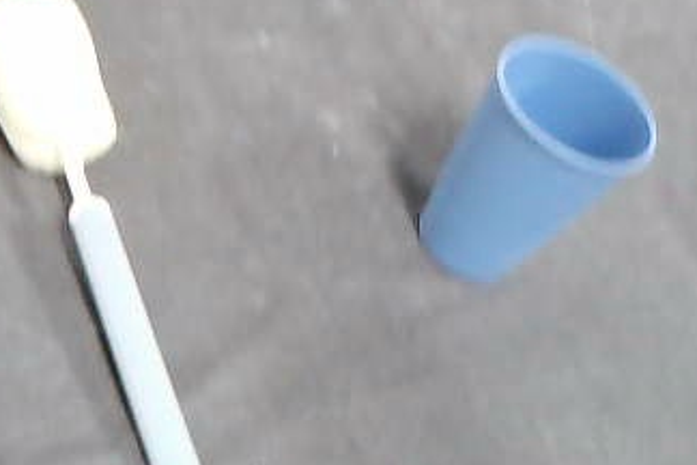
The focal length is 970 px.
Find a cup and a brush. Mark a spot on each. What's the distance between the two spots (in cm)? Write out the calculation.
Cup: at (536, 158), depth ≈ 42.8 cm
Brush: at (119, 304), depth ≈ 41.1 cm
Difference in the image plane ≈ 19.1 cm
Depth difference = 42.8 - 41.1 = 1.7 cm
Distance = √(difference in the image plane² + depth difference²) = √(19.1² + 1.7²) = 19.2 cm
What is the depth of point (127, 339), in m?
0.404
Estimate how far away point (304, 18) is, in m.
0.594
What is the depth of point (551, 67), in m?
0.463
